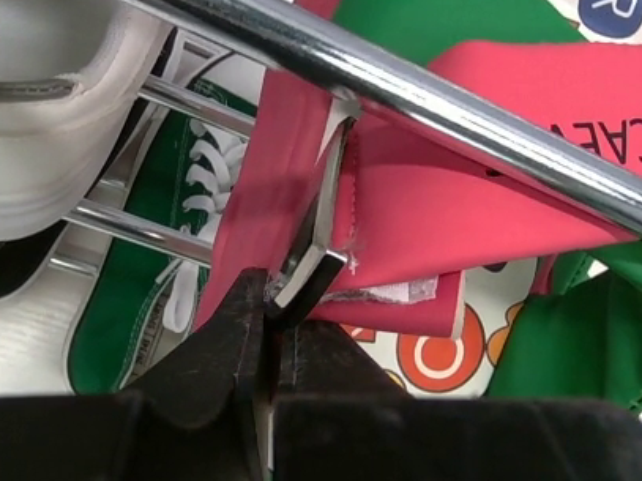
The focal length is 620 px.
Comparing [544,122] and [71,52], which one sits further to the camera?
[71,52]

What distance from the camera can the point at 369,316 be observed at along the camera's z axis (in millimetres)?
113

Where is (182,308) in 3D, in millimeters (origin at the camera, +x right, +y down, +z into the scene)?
(-68, 33, 301)

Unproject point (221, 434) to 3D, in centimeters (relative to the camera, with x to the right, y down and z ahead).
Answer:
(-1.0, 2.0, 6.5)

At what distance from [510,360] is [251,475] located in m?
0.10

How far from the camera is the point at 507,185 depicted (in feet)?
0.35

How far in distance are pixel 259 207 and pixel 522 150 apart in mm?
60

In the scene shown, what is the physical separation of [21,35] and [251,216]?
3.38 inches

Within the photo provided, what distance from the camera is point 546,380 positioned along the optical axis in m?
0.16

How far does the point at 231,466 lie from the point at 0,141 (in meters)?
0.12

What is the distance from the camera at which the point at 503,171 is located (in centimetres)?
10.2

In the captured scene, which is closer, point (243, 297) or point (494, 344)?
point (243, 297)

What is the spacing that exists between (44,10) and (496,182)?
0.437 ft

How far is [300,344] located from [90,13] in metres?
0.13

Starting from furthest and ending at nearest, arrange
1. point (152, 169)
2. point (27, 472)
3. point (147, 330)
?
point (152, 169)
point (147, 330)
point (27, 472)

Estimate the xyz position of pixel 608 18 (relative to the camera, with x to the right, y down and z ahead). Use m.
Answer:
(0.073, -0.057, 0.156)

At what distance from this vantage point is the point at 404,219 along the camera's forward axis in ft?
0.35

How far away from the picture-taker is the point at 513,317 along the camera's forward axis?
6.69 inches

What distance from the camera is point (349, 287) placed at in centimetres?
10.6

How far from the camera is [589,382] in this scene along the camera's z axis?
15.2 cm

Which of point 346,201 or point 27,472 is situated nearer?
point 27,472

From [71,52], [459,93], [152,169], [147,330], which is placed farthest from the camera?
[152,169]

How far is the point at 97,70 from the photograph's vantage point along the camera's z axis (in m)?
0.16
